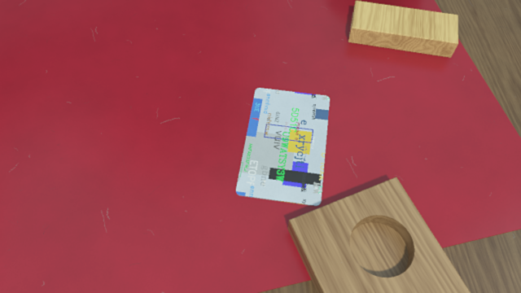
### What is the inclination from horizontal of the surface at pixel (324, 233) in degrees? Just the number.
0

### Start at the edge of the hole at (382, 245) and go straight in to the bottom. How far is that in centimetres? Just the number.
1.2

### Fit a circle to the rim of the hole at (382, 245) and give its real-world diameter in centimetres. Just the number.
3.6

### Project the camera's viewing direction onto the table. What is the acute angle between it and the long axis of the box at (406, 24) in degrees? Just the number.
78

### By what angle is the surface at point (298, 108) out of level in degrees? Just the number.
0

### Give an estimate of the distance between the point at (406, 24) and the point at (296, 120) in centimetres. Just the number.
11.6

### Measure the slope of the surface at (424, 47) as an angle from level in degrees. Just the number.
90

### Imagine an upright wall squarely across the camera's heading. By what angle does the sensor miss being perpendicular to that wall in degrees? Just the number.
30

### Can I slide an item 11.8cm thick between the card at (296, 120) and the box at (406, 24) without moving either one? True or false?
False

